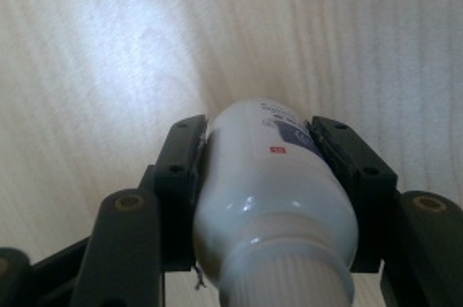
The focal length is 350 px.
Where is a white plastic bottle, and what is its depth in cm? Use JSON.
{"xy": [274, 238], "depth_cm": 6.0}
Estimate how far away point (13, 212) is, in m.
0.142
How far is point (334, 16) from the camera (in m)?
0.111
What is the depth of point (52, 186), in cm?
13.7
